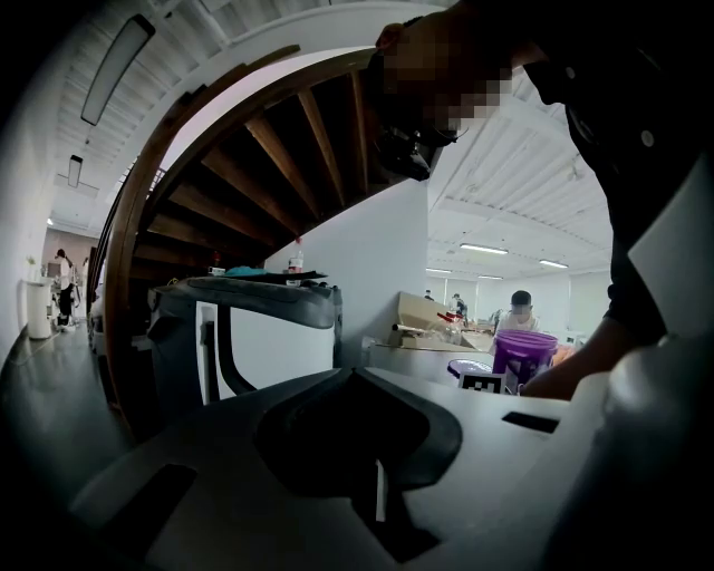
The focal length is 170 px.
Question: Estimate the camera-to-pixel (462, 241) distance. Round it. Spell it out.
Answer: three hundred thirty-two centimetres

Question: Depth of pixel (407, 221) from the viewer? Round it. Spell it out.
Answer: one hundred sixty-two centimetres

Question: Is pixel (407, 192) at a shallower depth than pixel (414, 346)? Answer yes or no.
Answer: no

